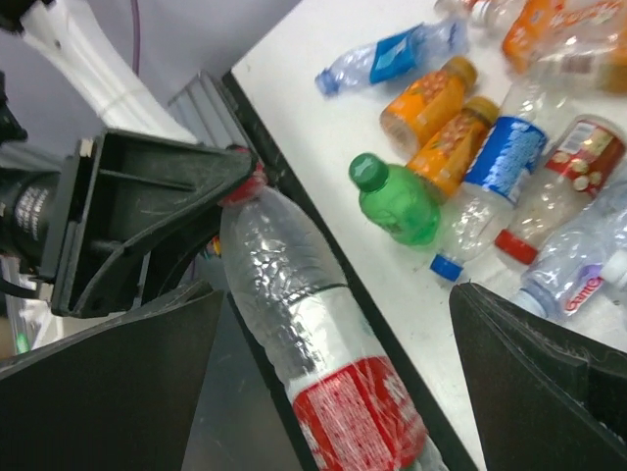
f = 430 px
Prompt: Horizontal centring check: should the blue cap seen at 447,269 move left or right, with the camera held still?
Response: left

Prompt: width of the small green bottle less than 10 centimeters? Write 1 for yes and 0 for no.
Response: 1

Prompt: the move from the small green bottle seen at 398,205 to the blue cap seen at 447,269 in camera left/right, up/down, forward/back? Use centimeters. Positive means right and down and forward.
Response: 5.4, 6.1, 4.1

